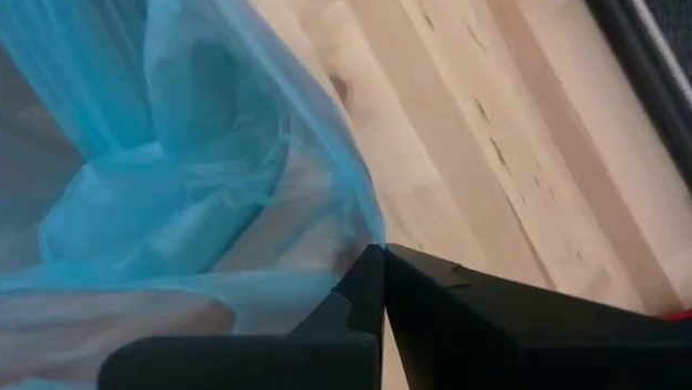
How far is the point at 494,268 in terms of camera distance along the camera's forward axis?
12.16 inches

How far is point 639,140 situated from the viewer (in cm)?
30.7

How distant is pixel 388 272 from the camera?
0.095 metres

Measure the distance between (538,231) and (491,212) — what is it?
0.045m

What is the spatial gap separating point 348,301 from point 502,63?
313 mm

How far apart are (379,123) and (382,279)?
0.250 metres

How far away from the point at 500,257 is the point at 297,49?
0.257 m

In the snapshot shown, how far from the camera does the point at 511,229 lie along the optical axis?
0.309 m

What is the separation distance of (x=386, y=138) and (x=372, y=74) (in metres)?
0.058

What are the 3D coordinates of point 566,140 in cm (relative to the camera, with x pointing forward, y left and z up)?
(30.9, -19.3, 4.8)

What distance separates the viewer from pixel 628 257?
30.5 cm

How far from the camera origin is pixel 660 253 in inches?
11.97

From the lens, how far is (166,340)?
3.7 cm

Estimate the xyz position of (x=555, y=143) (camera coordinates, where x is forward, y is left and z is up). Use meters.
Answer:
(0.309, -0.183, 0.045)

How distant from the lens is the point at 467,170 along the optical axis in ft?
1.023

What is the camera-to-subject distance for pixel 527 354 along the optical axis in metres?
0.042

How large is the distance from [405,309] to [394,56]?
0.910ft

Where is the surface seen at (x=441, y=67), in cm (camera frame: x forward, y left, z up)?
(31.4, -8.5, 11.3)
